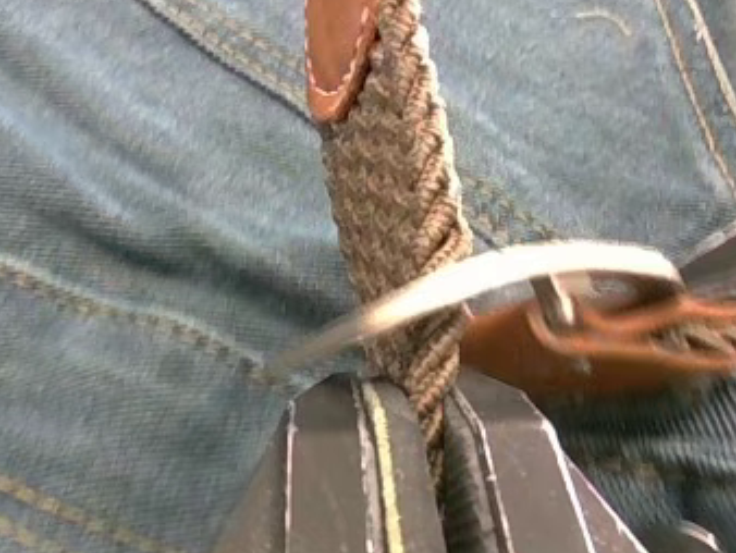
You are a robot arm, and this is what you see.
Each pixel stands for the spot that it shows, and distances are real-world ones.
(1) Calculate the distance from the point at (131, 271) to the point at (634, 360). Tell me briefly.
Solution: Close to 7.4 cm.
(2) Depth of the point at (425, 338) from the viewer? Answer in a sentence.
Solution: The depth is 8.2 cm.
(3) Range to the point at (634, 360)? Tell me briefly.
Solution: 10.4 cm, roughly.
